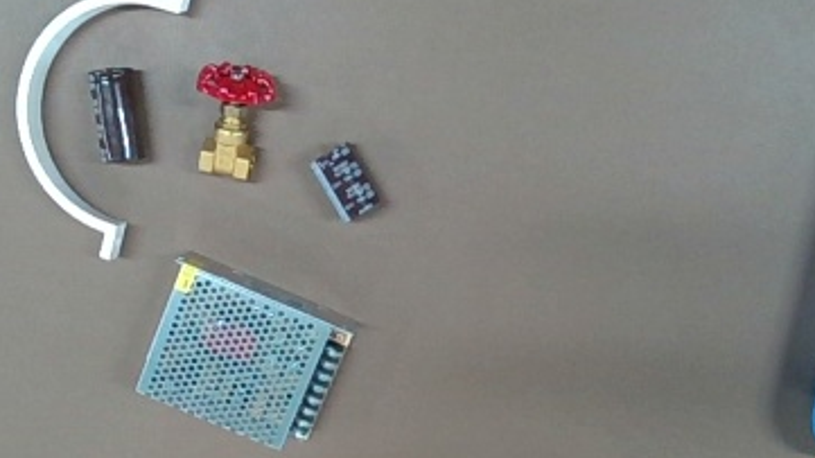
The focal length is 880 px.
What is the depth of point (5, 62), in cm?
60.3
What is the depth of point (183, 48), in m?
0.59
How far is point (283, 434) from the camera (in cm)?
61.0
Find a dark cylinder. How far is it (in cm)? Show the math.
Pixel: (120, 122)
Edges: (110, 68), (124, 162)
Apparent span = sqrt((124 - 110)**2 + (162 - 68)**2) = 95 px
Real span ~ 6.2 cm
Distance = focal length * real span / apparent span = 880 * 6.2 / 95 = 57.4 cm
